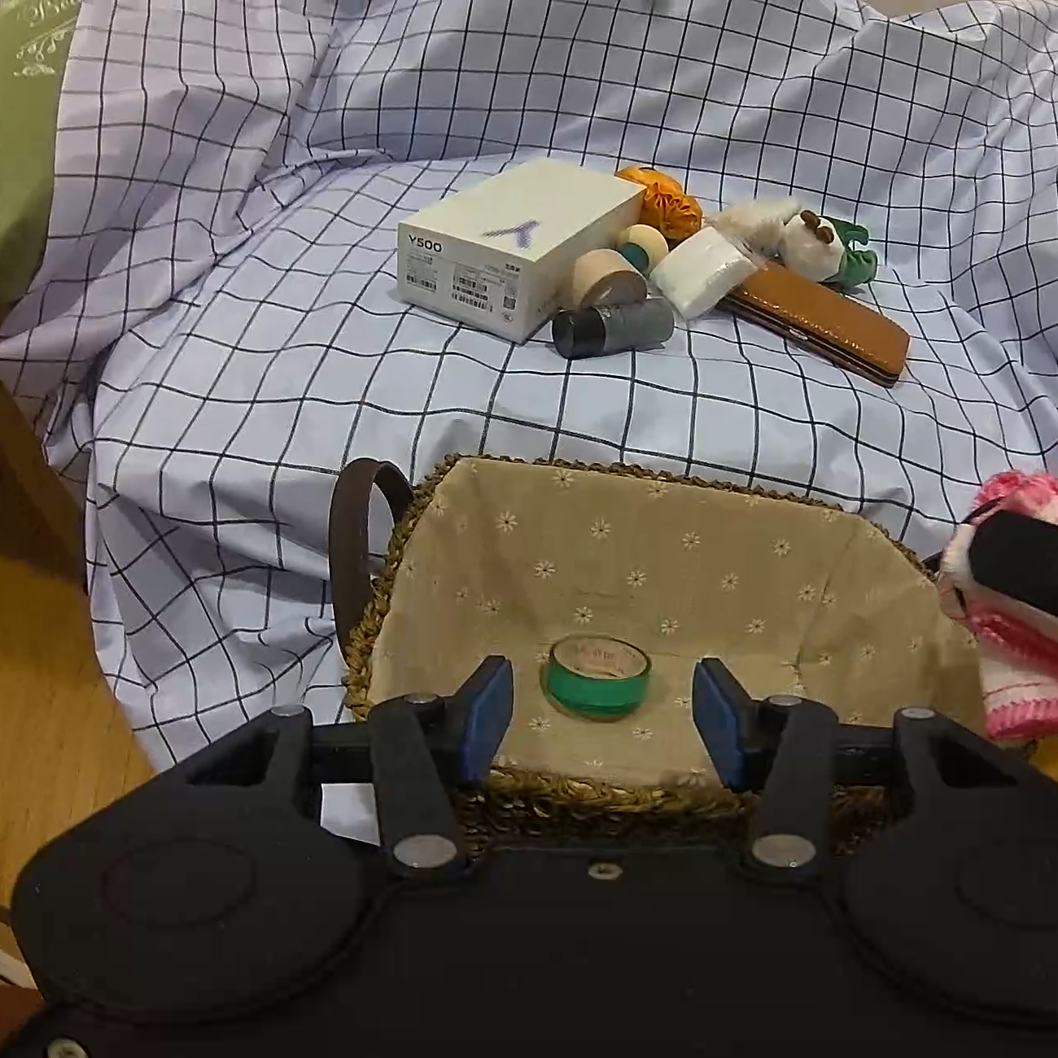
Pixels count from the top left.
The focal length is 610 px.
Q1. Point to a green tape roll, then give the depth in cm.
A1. (596, 675), 26.7 centimeters

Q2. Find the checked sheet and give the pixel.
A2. (235, 391)

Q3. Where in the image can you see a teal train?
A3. There isn't a teal train in this view.

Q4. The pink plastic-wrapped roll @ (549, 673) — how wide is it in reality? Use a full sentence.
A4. I can't answer that: there isn't a pink plastic-wrapped roll in the photo.

